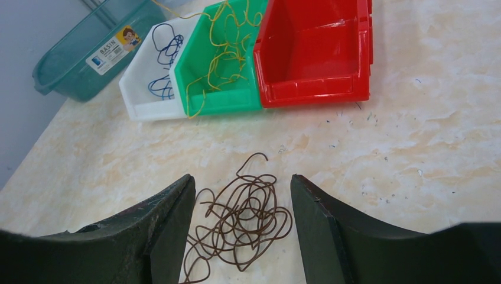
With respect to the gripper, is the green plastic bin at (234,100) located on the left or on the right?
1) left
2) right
1
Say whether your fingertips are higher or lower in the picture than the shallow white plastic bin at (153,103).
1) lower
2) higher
1
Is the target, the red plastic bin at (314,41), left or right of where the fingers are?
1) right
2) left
1
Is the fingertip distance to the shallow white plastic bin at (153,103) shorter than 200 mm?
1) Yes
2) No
2
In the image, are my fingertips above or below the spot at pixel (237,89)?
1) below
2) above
1
